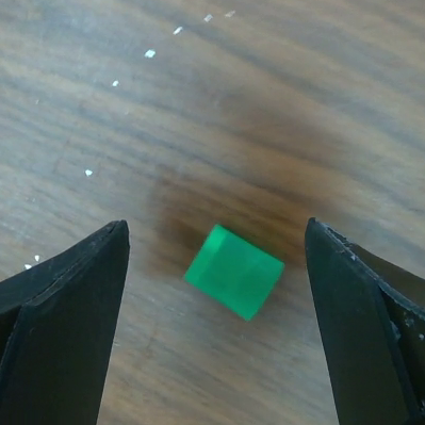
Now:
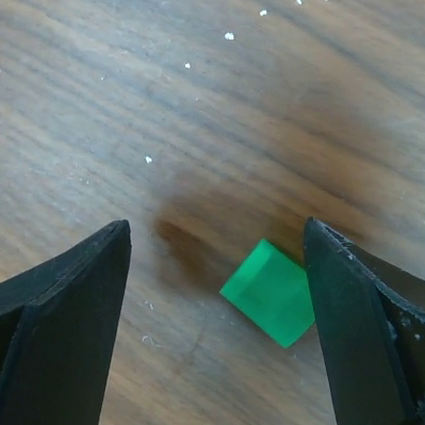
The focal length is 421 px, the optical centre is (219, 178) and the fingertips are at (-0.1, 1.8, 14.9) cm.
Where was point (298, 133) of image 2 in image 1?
[220, 135]
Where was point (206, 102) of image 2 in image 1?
[135, 115]
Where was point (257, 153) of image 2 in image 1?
[186, 156]
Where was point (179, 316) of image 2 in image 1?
[133, 314]
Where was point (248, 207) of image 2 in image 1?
[184, 205]
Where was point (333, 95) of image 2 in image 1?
[248, 99]
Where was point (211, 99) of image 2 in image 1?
[140, 112]
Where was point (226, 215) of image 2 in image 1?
[165, 215]
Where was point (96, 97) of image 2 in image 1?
[33, 119]
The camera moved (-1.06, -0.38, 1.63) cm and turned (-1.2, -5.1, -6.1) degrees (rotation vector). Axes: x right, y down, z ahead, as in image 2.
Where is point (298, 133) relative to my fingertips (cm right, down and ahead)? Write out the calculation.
Same point in image 1: (220, 135)
Lens distortion: small
Corrected for the turn = (220, 135) rotated by (1.2, 5.1, 6.1) degrees = (263, 128)
Shift in x = 263 − 298 = -35 px
Pixels from centre = 263 − 219 = 44 px
Depth = (focal length × move right − pixels from centre × move ahead) ÷ shift = (421 × (-1.06) − 44 × 1.63) ÷ (-35) = (-446.26 − 71.72) ÷ (-35) = -517.98 ÷ (-35) = 14.8 cm
Right of the camera = (x − centre x) × depth ÷ focal length = (298 − 219) × 14.8 ÷ 421 = 2.8 cm
Down from the camera = (y − centre y) × depth ÷ focal length = (133 − 178) × 14.8 ÷ 421 = -1.6 cm
From the fingertips = (right, down, depth) − fingertips = (2.8, -1.6, 14.8) − (-0.1, 1.8, 14.9) = (2.9, -3.4, -0.1) cm
If I closed now, would that point be between the fingertips? no
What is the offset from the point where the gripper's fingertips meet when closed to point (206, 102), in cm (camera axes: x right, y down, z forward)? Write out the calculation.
Same point in image 1: (135, 115)
Lens distortion: small
Corrected for the turn = (135, 115) rotated by (1.2, 5.1, 6.1) degrees = (181, 100)
Shift in x = 181 − 206 = -25 px
Pixels from centre = 181 − 219 = -38 px
Depth = (focal length × move right − pixels from centre × move ahead) ÷ shift = (421 × (-1.06) − (-38) × 1.63) ÷ (-25) = (-446.26 − (-61.94)) ÷ (-25) = -384.32 ÷ (-25) = 15.4 cm
Right of the camera = (x − centre x) × depth ÷ focal length = (206 − 219) × 15.4 ÷ 421 = -0.5 cm
Down from the camera = (y − centre y) × depth ÷ focal length = (102 − 178) × 15.4 ÷ 421 = -2.8 cm
From the fingertips = (right, down, depth) − fingertips = (-0.5, -2.8, 15.4) − (-0.1, 1.8, 14.9) = (-0.4, -4.6, 0.5) cm
If I closed now, would that point be between the fingertips? no
